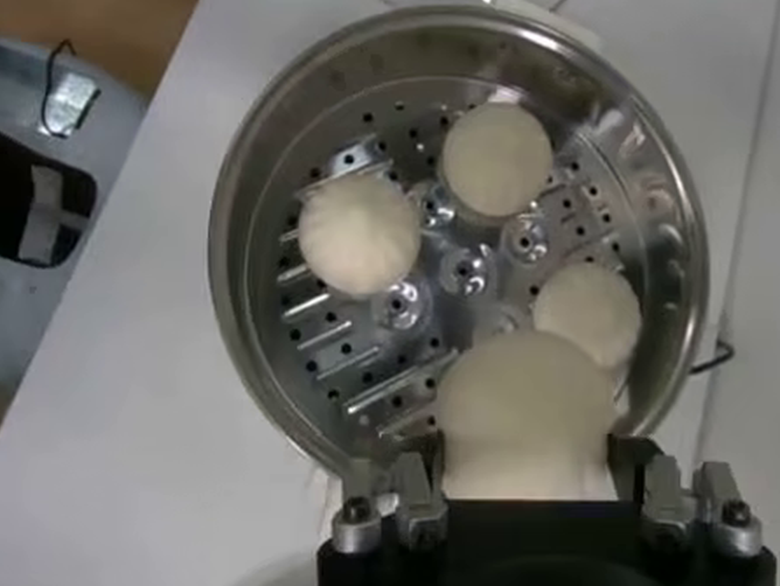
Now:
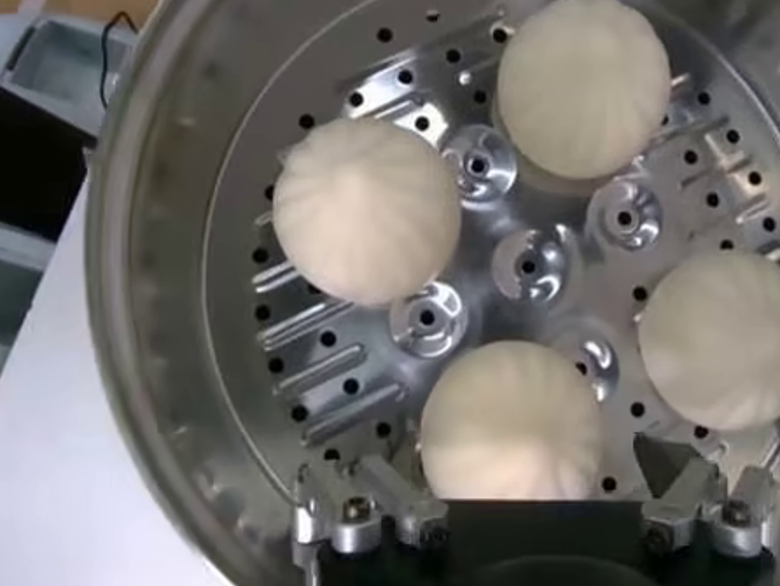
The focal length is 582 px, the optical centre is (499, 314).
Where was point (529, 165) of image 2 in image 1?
[463, 207]
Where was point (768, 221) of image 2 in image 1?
[615, 245]
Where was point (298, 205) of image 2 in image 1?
[320, 232]
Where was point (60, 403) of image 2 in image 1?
[82, 381]
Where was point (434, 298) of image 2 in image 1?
[402, 291]
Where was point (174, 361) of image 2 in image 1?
[243, 325]
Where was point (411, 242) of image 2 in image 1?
[392, 253]
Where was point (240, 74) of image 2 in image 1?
[278, 143]
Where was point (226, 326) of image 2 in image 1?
[262, 308]
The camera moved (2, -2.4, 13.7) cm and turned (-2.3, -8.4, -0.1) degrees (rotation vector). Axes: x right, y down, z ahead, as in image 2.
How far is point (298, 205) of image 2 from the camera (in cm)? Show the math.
Match in image 1: (320, 232)
Lens distortion: small
With the camera's turn undone = (320, 232) rotated by (2.3, 8.4, 0.1) degrees = (409, 211)
Parallax in x = 409 - 298 = 111 px
Pixels from centre = 409 - 499 = -90 px
Depth = (focal length * move right - pixels from centre * move ahead) / parallax = (582 * 2 - (-90) * 13.7) / 111 = (1164 - (-1233)) / 111 = 2397 / 111 = 21.6 cm
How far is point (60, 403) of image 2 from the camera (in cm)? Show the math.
Match in image 1: (82, 381)
Lens distortion: small
With the camera's turn undone = (82, 381) rotated by (2.3, 8.4, 0.1) degrees = (201, 352)
Parallax in x = 201 - 60 = 141 px
Pixels from centre = 201 - 499 = -298 px
Depth = (focal length * move right - pixels from centre * move ahead) / parallax = (582 * 2 - (-298) * 13.7) / 141 = (1164 - (-4082.6)) / 141 = 5246.6 / 141 = 37.2 cm
